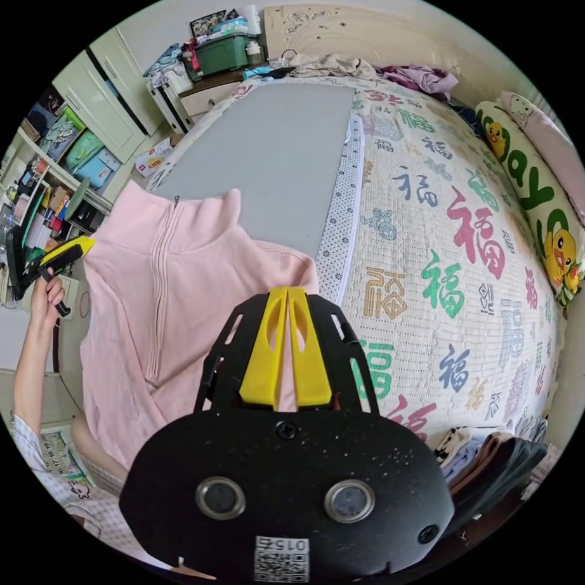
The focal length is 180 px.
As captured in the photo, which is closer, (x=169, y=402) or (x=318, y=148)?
(x=169, y=402)

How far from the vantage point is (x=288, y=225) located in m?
0.39

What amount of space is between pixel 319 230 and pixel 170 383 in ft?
1.52

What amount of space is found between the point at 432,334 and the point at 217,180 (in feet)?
2.20

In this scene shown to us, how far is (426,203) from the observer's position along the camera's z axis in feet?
1.24

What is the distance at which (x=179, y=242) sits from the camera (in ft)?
1.28

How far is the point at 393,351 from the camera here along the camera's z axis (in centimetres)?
31.2

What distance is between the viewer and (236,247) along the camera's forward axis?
0.37 meters

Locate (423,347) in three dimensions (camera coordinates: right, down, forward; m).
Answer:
(0.270, 0.111, 0.305)

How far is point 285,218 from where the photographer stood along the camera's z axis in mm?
392

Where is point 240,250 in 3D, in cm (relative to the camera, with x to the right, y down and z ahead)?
(-11.0, -8.9, 36.5)

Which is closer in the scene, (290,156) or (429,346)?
(429,346)

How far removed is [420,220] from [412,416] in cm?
45.2

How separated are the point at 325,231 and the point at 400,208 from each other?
0.21 metres

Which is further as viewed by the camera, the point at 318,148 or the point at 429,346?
the point at 318,148

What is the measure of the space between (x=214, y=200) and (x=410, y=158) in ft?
2.03

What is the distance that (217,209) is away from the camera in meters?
0.41

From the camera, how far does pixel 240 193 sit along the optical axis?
1.377ft

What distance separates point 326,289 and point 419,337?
21.8 centimetres

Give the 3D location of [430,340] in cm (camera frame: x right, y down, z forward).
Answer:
(28.9, 9.8, 30.6)

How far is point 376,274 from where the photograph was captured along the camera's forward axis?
34.9 centimetres
